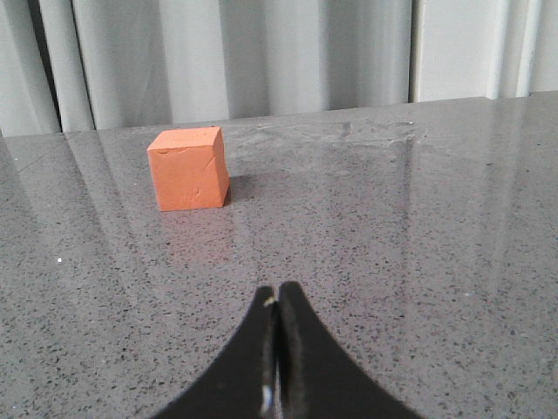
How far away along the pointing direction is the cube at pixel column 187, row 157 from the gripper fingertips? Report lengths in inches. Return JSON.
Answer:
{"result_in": 10.3}
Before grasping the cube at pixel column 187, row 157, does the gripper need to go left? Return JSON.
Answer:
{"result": true}
